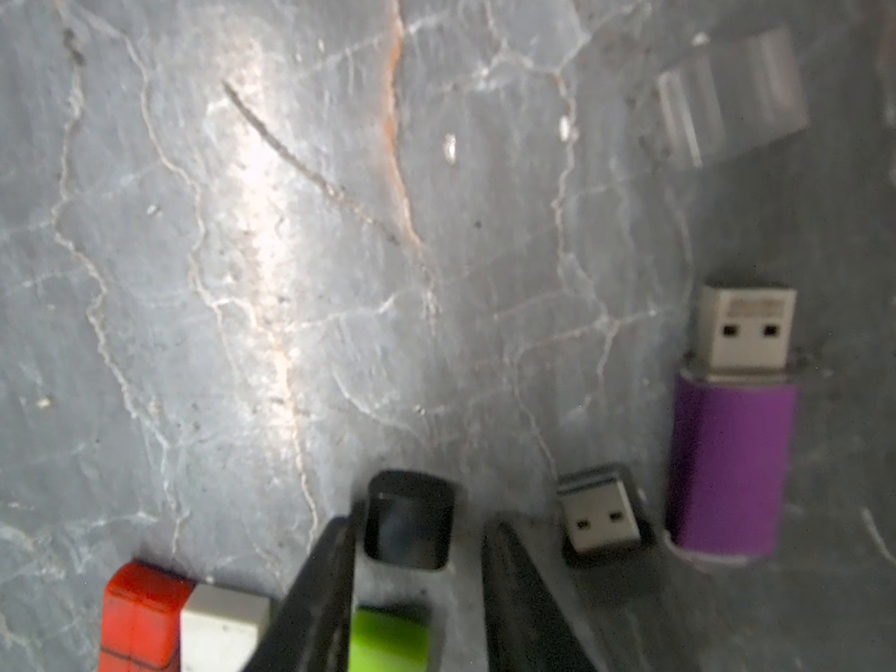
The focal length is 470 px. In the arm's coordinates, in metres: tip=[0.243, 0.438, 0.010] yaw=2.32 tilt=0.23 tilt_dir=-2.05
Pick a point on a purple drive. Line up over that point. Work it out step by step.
Purple drive: at (731, 455)
Where the gripper would land: (428, 541)
Error right in the image: about 0.051 m
Error up in the image: about 0.027 m
Image right, in the arm's axes = (cos(yaw), sin(yaw)) = (cos(2.32), sin(2.32)) = (-0.681, 0.732)
Image up, in the arm's axes = (-sin(yaw), cos(yaw)) = (-0.732, -0.681)
Move = error right * image right + error up * image up = 0.051 * (-0.681, 0.732) + 0.027 * (-0.732, -0.681) = (-0.054, 0.019) m
Target = tip + move = (0.243, 0.438) + (-0.054, 0.019) = (0.189, 0.457) m
Length of the move = sqrt((-0.054)^2 + 0.019^2) = 0.057 m
Already lined up (within 0.02 m)? 0.057 >= 0.02, so no
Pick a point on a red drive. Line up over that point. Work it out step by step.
Red drive: at (139, 630)
Where the gripper would land: (428, 541)
Error right in the image: about -0.063 m
Error up in the image: about -0.024 m
Image right, in the arm's axes = (cos(yaw), sin(yaw)) = (cos(2.32), sin(2.32)) = (-0.681, 0.732)
Image up, in the arm's axes = (-sin(yaw), cos(yaw)) = (-0.732, -0.681)
Move = error right * image right + error up * image up = -0.063 * (-0.681, 0.732) + (-0.024) * (-0.732, -0.681) = (0.060, -0.030) m
Target = tip + move = (0.243, 0.438) + (0.060, -0.030) = (0.303, 0.408) m
Length of the move = sqrt(0.060^2 + (-0.030)^2) = 0.067 m
Already lined up (within 0.02 m)? 0.067 >= 0.02, so no
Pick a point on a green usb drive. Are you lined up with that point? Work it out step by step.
Green usb drive: at (389, 648)
Where the gripper would land: (428, 541)
Error right in the image: about -0.006 m
Error up in the image: about -0.020 m
Image right, in the arm's axes = (cos(yaw), sin(yaw)) = (cos(2.32), sin(2.32)) = (-0.681, 0.732)
Image up, in the arm's axes = (-sin(yaw), cos(yaw)) = (-0.732, -0.681)
Move = error right * image right + error up * image up = -0.006 * (-0.681, 0.732) + (-0.020) * (-0.732, -0.681) = (0.019, 0.009) m
Target = tip + move = (0.243, 0.438) + (0.019, 0.009) = (0.262, 0.447) m
Length of the move = sqrt(0.019^2 + 0.009^2) = 0.021 m
Lined up (within 0.02 m)? 0.021 >= 0.02, so no
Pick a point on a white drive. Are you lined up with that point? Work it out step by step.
White drive: at (222, 641)
Where the gripper would land: (428, 541)
Error right in the image: about -0.044 m
Error up in the image: about -0.025 m
Image right, in the arm's axes = (cos(yaw), sin(yaw)) = (cos(2.32), sin(2.32)) = (-0.681, 0.732)
Image up, in the arm's axes = (-sin(yaw), cos(yaw)) = (-0.732, -0.681)
Move = error right * image right + error up * image up = -0.044 * (-0.681, 0.732) + (-0.025) * (-0.732, -0.681) = (0.048, -0.015) m
Target = tip + move = (0.243, 0.438) + (0.048, -0.015) = (0.291, 0.423) m
Length of the move = sqrt(0.048^2 + (-0.015)^2) = 0.050 m
Lined up (within 0.02 m)? 0.050 >= 0.02, so no
